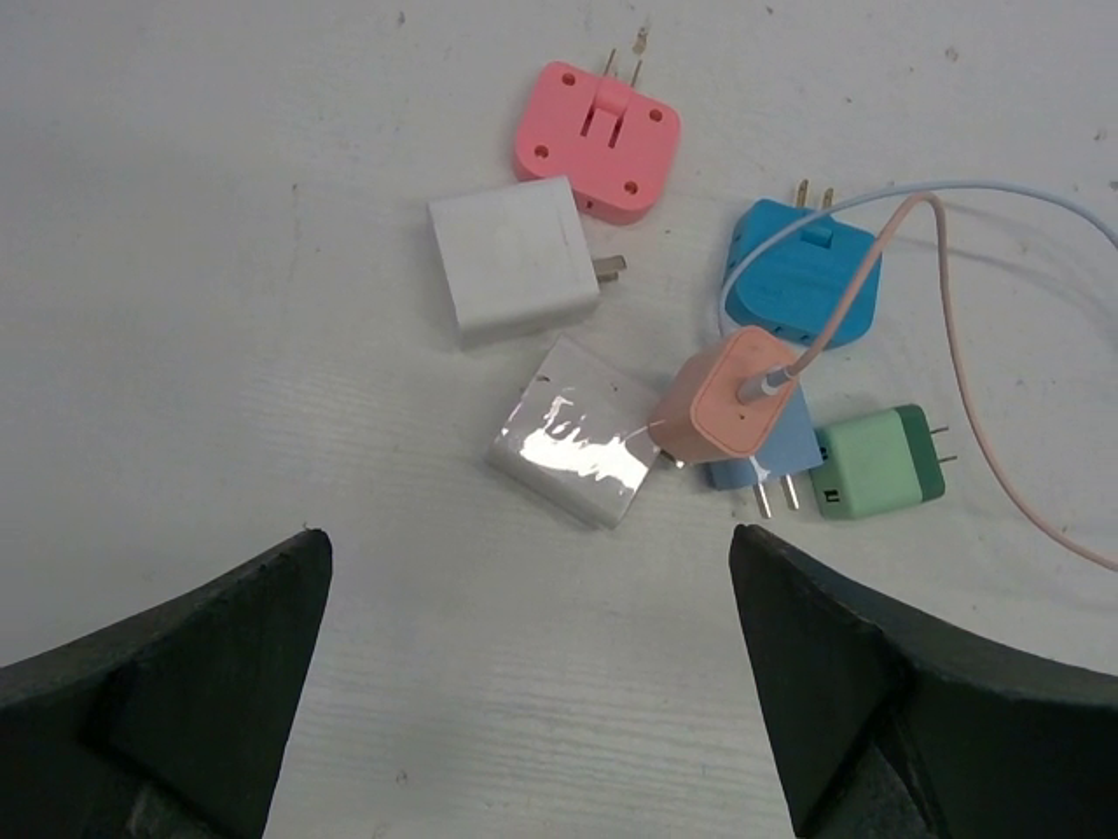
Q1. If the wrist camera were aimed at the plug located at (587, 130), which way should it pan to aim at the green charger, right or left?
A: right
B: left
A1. A

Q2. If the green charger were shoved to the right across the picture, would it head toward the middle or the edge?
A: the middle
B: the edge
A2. B

